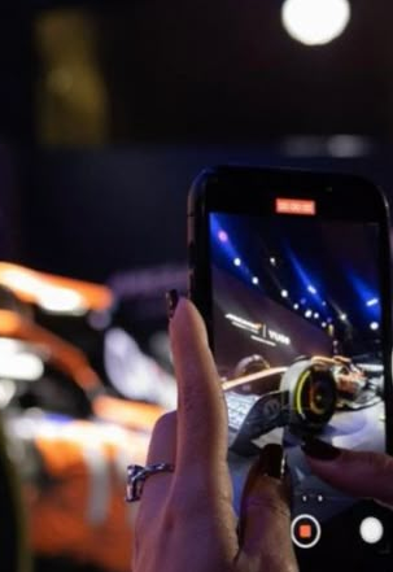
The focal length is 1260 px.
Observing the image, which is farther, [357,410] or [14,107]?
[14,107]

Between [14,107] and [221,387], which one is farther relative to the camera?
[14,107]

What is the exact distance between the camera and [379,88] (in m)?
5.43

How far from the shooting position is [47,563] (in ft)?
6.83

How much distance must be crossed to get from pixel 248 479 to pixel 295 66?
518 centimetres

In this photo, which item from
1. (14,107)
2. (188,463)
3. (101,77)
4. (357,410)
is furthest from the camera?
(101,77)

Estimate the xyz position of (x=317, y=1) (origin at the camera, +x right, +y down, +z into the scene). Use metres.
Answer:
(0.34, -0.81, 3.76)

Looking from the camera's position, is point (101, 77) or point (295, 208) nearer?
point (295, 208)

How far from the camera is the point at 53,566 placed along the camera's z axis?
2078 mm

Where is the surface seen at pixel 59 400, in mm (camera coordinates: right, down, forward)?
(-238, 197, 2173)

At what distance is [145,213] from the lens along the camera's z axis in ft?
15.6

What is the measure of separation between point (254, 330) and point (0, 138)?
14.1ft

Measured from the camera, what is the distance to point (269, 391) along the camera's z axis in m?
0.60

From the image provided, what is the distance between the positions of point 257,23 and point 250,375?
465cm

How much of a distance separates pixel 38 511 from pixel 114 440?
175 millimetres

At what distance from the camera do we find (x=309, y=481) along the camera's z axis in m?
0.61

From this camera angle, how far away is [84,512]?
206cm

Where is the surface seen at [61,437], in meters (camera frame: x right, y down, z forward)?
(-0.22, 0.25, 2.05)

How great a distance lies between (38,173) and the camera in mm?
5141

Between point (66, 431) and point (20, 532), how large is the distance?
53cm

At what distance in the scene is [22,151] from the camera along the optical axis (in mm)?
5029

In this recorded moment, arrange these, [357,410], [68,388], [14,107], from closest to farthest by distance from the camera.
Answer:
[357,410], [68,388], [14,107]

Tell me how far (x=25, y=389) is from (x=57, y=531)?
0.25 metres
